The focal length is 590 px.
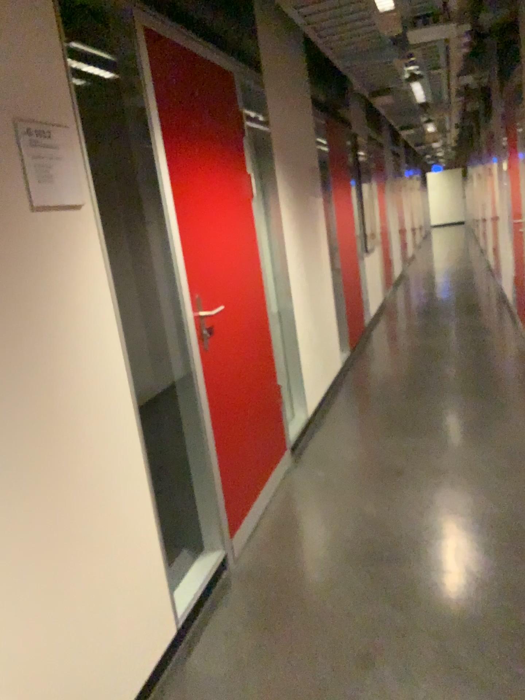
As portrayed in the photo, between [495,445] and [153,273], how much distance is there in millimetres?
2137

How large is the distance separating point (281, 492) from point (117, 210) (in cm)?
209

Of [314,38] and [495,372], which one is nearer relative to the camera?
[314,38]

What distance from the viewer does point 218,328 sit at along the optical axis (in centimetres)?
252

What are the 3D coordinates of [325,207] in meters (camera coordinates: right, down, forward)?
(0.52, -1.09, 4.79)

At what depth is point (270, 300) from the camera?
11.1 feet

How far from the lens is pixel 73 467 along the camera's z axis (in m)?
1.53

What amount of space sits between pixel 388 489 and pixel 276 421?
696 millimetres

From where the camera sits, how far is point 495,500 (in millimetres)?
2674

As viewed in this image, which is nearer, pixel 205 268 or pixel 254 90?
pixel 205 268

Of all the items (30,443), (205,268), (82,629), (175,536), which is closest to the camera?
(30,443)

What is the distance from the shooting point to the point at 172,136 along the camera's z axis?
2207mm

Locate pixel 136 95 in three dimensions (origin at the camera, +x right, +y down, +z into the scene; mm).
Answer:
(-437, -865, 2068)

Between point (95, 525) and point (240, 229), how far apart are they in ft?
5.55

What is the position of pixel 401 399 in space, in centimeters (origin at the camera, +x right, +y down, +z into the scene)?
(99, 40, 416)

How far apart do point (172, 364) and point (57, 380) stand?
0.83 m

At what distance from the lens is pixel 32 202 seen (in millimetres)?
1439

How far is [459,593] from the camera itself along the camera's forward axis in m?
2.10

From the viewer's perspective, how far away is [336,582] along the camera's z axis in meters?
2.25

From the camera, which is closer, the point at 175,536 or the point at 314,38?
the point at 175,536

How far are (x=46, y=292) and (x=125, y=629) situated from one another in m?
1.00

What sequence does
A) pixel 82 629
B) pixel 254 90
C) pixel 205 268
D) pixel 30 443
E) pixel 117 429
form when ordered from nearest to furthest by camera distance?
pixel 30 443, pixel 82 629, pixel 117 429, pixel 205 268, pixel 254 90

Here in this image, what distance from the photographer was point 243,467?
2.70m
